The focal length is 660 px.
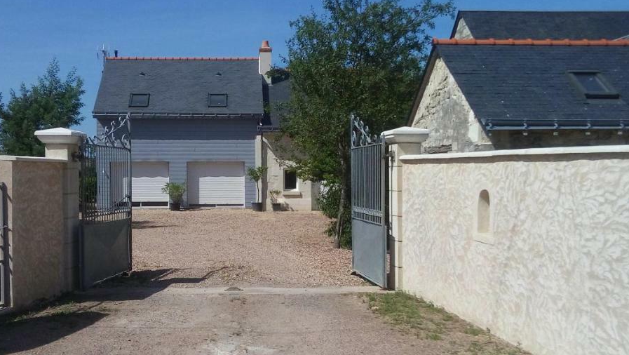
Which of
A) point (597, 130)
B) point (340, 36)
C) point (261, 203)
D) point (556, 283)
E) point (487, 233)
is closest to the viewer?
point (556, 283)

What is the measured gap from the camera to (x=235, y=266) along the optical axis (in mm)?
12190

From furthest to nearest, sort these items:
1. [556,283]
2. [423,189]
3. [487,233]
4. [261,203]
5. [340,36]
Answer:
[261,203] > [340,36] > [423,189] > [487,233] > [556,283]

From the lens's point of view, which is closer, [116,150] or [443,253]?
[443,253]

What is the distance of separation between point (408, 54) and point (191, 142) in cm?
1447

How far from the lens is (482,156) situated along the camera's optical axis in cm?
733

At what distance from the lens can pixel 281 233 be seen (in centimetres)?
1834

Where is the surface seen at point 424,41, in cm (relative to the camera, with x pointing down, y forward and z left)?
(-300, 1494, -242)

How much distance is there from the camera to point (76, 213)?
9210 millimetres

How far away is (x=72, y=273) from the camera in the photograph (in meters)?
9.22

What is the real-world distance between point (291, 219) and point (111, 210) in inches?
507

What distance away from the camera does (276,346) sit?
665 centimetres

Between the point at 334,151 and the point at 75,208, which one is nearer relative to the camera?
the point at 75,208

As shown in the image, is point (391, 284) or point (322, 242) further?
point (322, 242)

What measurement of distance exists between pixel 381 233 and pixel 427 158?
1.52m

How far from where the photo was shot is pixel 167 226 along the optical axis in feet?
65.9

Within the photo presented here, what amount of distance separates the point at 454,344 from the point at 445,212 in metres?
1.99

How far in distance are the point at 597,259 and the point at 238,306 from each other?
4.73 m

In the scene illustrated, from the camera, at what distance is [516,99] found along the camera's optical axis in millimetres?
11802

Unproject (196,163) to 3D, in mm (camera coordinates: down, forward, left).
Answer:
(-578, 27544, 4959)

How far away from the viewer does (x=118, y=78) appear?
28.4 m

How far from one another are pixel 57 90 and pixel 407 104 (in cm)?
1768

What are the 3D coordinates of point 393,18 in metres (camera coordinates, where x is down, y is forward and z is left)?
(-3.37, 14.29, -1.65)
